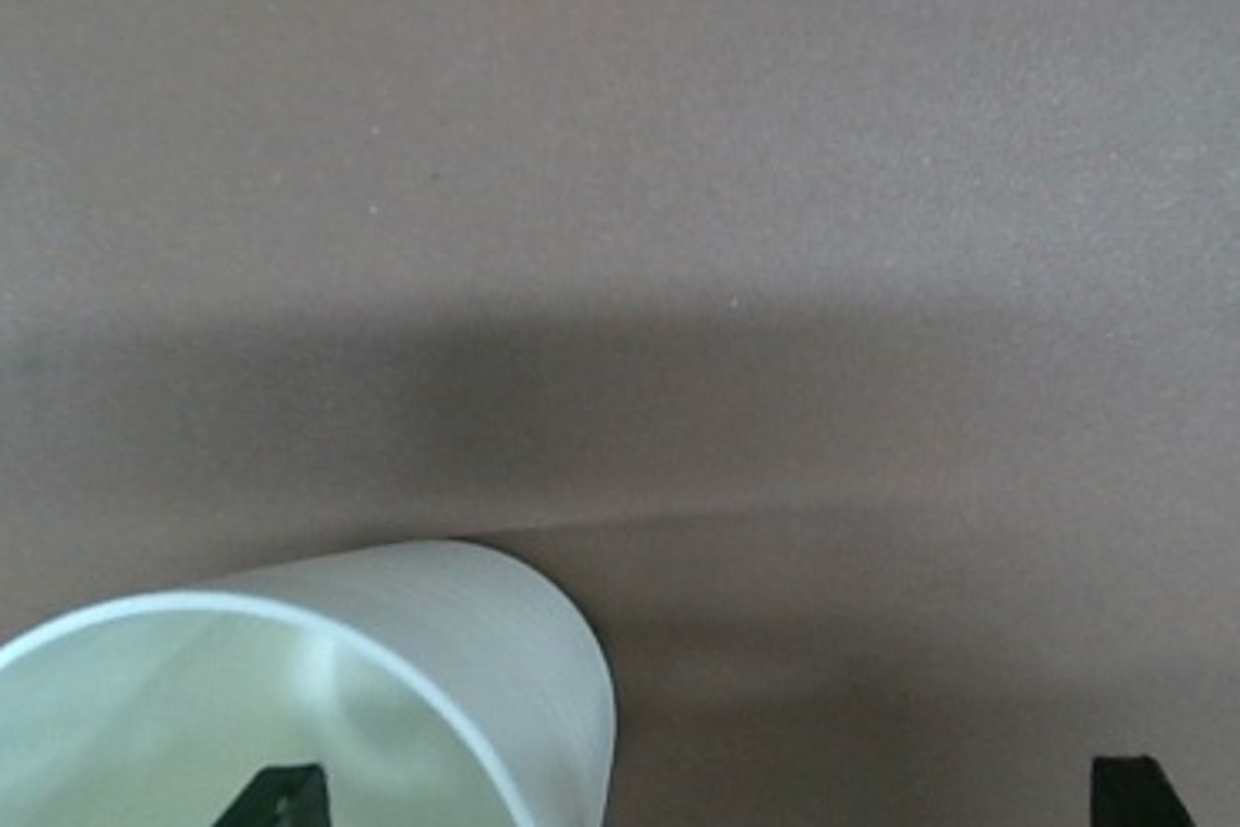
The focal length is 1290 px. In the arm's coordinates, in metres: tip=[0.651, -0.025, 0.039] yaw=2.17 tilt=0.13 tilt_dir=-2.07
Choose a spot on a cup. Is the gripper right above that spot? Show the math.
Cup: at (421, 668)
Spot straight below the gripper: (740, 682)
Gap right in the picture ≈ -0.025 m
Gap up in the picture ≈ 0.023 m
Picture right, in the arm's axes = (cos(yaw), sin(yaw)) = (cos(2.17), sin(2.17)) = (-0.564, 0.826)
Picture up, in the arm's axes = (-sin(yaw), cos(yaw)) = (-0.826, -0.564)
Move = gap right * picture right + gap up * picture up = -0.025 * (-0.564, 0.826) + 0.023 * (-0.826, -0.564) = (-0.005, -0.034) m
New position = tip + move = (0.651, -0.025) + (-0.005, -0.034) = (0.646, -0.059) m
Distance to move = sqrt((-0.005)^2 + (-0.034)^2) = 0.034 m
Lined up (within 0.02 m)? 0.034 >= 0.02, so no
